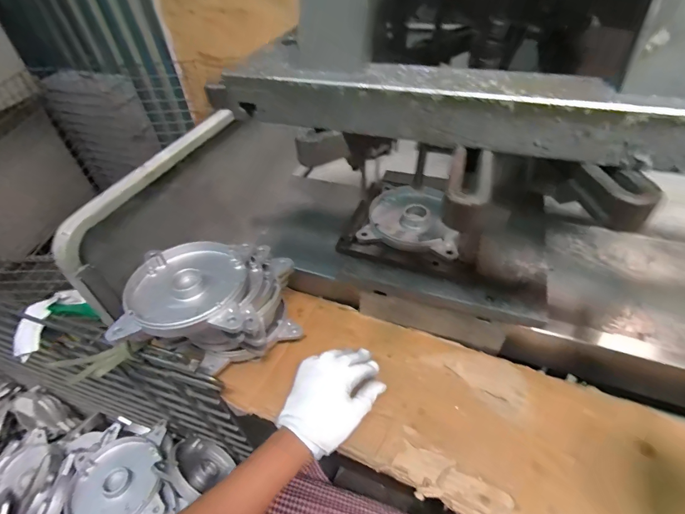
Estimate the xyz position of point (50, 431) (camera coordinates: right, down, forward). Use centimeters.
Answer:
(-68.7, 41.2, 85.4)

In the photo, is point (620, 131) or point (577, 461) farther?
point (577, 461)

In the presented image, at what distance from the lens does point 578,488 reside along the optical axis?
39.7 centimetres

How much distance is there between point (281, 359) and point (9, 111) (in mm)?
1654

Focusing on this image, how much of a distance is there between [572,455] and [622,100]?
1.268 feet

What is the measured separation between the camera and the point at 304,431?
1.333ft

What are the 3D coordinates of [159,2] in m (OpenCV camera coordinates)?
(-0.698, -0.972, 1.385)

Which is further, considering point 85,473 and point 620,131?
point 85,473

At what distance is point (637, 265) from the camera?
558 mm

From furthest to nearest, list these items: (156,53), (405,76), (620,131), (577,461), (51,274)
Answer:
(156,53) > (51,274) > (577,461) > (405,76) > (620,131)

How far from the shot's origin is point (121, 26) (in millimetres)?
1847

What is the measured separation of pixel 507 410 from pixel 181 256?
18.38 inches

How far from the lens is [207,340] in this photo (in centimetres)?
47.7

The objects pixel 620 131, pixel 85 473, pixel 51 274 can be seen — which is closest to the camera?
pixel 620 131

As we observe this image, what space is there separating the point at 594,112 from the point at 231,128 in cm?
54.8

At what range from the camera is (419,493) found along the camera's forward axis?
1.326 ft

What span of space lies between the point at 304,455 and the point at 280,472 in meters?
0.029

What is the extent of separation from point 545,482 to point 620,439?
114 mm

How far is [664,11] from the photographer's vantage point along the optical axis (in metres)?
0.215

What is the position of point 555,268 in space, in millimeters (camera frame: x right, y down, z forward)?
(324, 19, 555)

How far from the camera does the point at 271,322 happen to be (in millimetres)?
526

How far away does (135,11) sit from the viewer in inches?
68.25

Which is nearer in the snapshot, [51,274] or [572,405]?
[572,405]
